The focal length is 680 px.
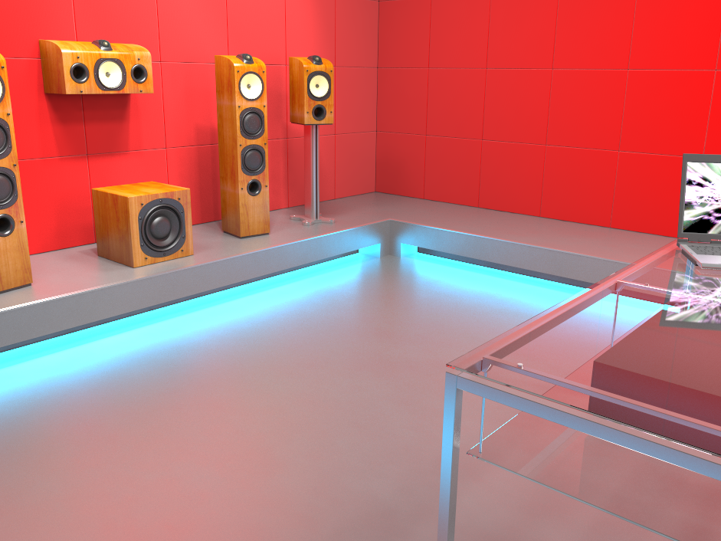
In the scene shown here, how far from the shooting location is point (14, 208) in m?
2.97

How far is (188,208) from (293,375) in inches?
49.3

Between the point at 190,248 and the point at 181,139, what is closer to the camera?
the point at 190,248

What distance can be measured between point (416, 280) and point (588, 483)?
2.88m

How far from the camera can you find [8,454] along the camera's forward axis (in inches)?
86.9

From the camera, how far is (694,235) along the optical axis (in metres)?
2.09

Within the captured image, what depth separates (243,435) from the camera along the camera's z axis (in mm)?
2335

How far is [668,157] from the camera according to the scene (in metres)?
4.12

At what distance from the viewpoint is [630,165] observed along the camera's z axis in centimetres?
428

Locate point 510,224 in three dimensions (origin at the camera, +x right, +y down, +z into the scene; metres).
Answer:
(1.00, -0.31, 4.53)

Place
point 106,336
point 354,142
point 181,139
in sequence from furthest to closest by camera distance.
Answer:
point 354,142 → point 181,139 → point 106,336

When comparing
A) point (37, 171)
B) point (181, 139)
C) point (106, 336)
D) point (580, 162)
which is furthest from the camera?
point (580, 162)

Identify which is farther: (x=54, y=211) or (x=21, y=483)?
(x=54, y=211)

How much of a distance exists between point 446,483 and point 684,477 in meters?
0.44

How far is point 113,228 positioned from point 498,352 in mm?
2653

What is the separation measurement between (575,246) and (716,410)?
298 cm

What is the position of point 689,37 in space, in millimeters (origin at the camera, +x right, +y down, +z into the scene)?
(1910, -1348, 3914)

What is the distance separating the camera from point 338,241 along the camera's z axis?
4260 millimetres

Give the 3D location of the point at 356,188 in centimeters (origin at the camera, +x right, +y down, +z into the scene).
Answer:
(-3, -66, 551)

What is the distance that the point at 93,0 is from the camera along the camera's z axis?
360cm

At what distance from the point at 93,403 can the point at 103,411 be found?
9cm

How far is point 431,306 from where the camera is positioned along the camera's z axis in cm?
366

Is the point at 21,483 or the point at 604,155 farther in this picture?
the point at 604,155
